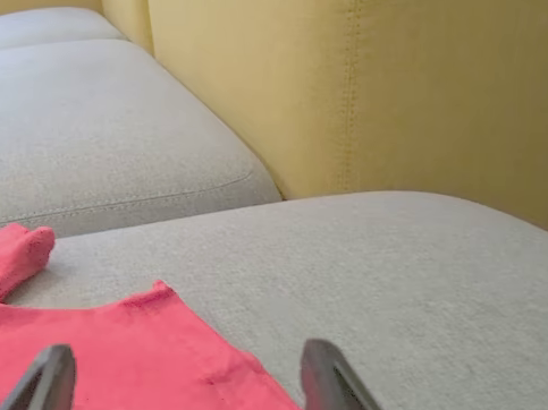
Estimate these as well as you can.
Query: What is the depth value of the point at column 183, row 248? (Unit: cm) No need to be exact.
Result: Roughly 35cm.
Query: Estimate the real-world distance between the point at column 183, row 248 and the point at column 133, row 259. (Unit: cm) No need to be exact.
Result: Roughly 3cm.
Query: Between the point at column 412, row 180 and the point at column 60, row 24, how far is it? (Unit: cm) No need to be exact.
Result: Roughly 157cm.
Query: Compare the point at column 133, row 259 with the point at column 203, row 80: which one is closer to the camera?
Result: The point at column 133, row 259.
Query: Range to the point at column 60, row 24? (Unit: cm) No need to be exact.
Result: Roughly 181cm.
